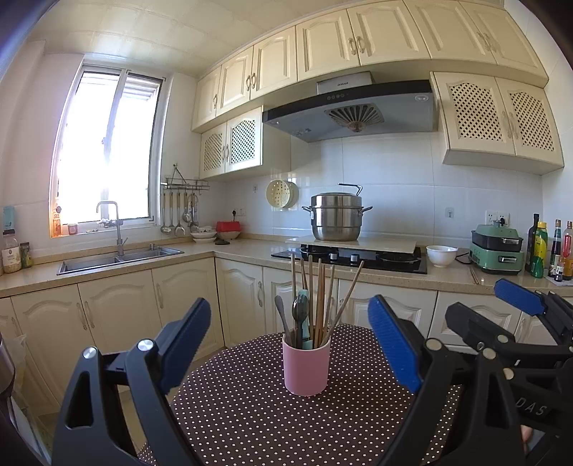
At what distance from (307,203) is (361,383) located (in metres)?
1.344

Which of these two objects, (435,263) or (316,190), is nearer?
(435,263)

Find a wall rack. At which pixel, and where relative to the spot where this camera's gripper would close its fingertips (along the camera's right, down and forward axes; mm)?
[186, 184], offset (-853, -496, 1546)

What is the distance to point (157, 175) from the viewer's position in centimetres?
148.7

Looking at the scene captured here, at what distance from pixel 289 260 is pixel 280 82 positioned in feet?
3.388

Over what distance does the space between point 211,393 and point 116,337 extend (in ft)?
2.857

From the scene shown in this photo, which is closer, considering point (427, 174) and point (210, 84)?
point (427, 174)

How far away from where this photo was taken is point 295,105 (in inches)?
38.00

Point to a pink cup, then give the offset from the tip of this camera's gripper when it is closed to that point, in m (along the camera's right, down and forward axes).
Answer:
(306, 367), offset (0.030, 0.171, 0.181)

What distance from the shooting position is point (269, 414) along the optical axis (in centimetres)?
27.4

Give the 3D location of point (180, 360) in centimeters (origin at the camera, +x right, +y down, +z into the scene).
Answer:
(-4.7, 5.3, 7.8)

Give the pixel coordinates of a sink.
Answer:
(116, 260)

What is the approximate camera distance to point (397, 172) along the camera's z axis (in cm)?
117.8

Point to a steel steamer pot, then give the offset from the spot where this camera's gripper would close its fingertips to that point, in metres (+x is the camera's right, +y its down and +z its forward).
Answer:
(334, 217), offset (0.234, -0.144, 0.948)

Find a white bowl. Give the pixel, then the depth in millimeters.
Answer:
[441,255], 763 millimeters

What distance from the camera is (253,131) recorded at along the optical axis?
1372 mm

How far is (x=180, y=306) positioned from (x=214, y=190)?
3.802 ft

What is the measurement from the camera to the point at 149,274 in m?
0.959

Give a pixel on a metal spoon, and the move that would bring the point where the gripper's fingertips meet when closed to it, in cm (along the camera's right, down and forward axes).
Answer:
[299,311], offset (2.1, 9.3, 25.0)

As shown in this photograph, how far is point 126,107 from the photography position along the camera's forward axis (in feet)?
3.912

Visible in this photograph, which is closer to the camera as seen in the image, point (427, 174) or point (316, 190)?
point (427, 174)

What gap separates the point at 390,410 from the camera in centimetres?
25.6

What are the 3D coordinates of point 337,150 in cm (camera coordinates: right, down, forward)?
(34.0, -60.3, 138.5)
